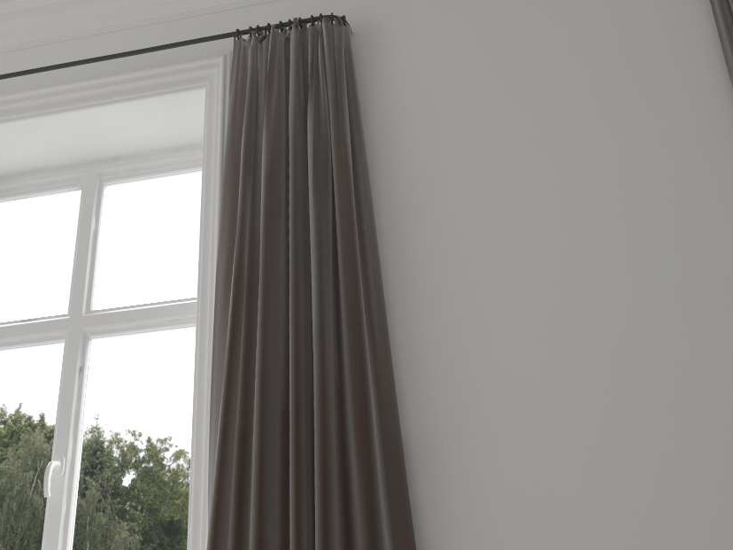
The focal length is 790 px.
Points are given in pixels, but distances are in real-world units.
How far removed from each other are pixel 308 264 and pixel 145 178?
3.52ft

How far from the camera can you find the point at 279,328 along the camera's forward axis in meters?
2.01

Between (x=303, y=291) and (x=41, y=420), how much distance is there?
114 cm

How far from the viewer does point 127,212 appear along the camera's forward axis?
2.84 metres

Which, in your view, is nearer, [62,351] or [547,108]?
[547,108]

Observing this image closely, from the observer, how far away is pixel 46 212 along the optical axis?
115 inches

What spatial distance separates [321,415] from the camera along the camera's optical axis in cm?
183

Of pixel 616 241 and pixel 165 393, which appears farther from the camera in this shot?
pixel 165 393

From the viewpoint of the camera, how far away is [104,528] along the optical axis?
2364 mm

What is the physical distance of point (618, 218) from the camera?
82.0 inches

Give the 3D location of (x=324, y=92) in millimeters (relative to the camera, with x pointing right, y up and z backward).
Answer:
(-123, 531, -2303)

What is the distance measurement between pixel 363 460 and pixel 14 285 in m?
1.65

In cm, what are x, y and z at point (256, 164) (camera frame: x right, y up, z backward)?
(-32, 32, -229)

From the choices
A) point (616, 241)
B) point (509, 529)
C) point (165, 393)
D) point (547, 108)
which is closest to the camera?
point (509, 529)

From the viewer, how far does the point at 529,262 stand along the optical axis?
2.08 m

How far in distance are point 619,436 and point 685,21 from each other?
124cm

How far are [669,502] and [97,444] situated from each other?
1.70 m

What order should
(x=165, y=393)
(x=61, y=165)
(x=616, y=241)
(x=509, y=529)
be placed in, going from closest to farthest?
(x=509, y=529) → (x=616, y=241) → (x=165, y=393) → (x=61, y=165)

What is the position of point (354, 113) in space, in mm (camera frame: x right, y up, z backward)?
(-35, 471, -2311)

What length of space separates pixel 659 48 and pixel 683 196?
490 millimetres

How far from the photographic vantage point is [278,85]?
2342 millimetres

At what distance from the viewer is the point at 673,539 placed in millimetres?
1734

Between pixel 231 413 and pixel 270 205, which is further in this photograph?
pixel 270 205
